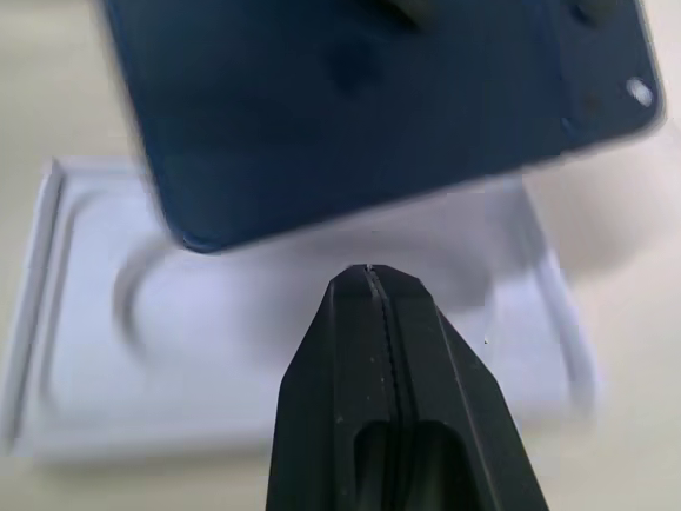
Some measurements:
What's the distance between pixel <166, 359> and pixel <66, 281>?
1: 0.061 meters
2: 0.043 meters
-> 2
what depth is pixel <234, 196> at
1: 0.392 meters
2: 0.242 meters
3: 0.092 meters
4: 0.149 meters
-> 3
I want to know how far pixel <148, 78> is from the camera.
1: 0.169 meters
2: 0.091 meters
3: 0.049 meters
-> 2
How much distance separates the camera from pixel <66, 281>?
1: 0.147 meters
2: 0.090 meters
3: 0.239 meters
-> 1
Estimate the distance from the camera to pixel <166, 359>.
1: 0.076 meters
2: 0.141 meters
3: 0.489 meters
4: 0.262 meters
-> 2
Depth reading at pixel <27, 391>?
1: 0.029 meters
2: 0.062 meters
3: 0.014 meters
4: 0.130 meters
-> 4
